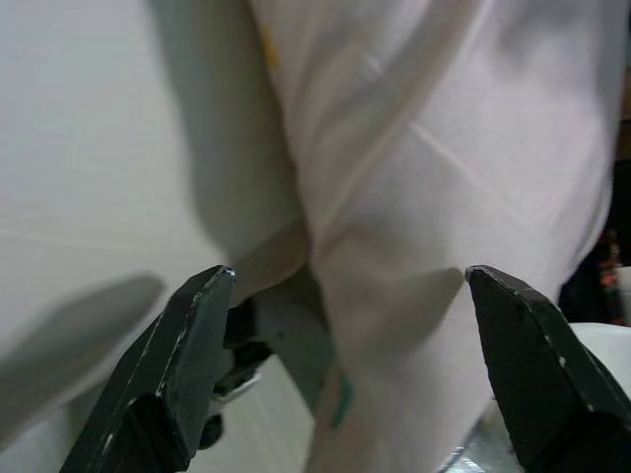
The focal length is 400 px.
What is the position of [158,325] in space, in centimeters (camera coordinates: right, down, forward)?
(-3.2, 1.8, 8.1)

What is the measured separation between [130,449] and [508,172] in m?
0.113

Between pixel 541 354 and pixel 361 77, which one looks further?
pixel 361 77

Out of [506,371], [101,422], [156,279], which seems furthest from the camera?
[156,279]

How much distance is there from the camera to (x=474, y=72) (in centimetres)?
10.6

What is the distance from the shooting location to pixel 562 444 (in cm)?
7.2

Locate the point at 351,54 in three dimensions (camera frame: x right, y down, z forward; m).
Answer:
(0.009, -0.048, 0.107)

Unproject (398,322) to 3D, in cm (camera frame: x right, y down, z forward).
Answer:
(2.3, 2.5, 11.8)

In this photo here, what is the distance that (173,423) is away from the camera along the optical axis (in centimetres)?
7.1

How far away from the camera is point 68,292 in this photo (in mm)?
130

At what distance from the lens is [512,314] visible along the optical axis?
8.7cm

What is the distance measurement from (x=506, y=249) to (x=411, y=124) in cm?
4.9

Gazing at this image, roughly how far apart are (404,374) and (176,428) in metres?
0.069

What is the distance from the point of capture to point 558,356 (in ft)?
0.237

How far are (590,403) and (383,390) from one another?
0.215 feet

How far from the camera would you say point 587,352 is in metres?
0.074

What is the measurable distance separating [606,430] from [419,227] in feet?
0.198

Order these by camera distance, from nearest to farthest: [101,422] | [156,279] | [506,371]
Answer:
1. [101,422]
2. [506,371]
3. [156,279]

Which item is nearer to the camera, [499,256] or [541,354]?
[541,354]

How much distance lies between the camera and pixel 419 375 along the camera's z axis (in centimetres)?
11.7

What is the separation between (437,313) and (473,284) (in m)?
0.015

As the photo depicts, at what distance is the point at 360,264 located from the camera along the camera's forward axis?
0.121 metres

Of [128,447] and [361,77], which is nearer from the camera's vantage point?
[128,447]
